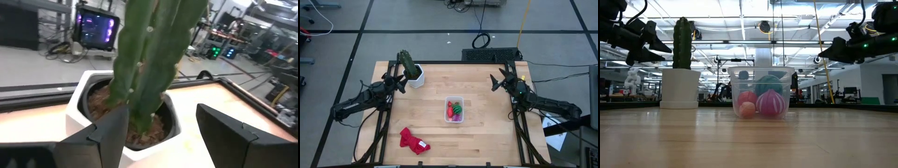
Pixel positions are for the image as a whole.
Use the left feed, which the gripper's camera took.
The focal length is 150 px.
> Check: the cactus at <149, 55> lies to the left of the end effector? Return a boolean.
true
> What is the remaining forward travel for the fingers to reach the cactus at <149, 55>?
approximately 2.5 cm
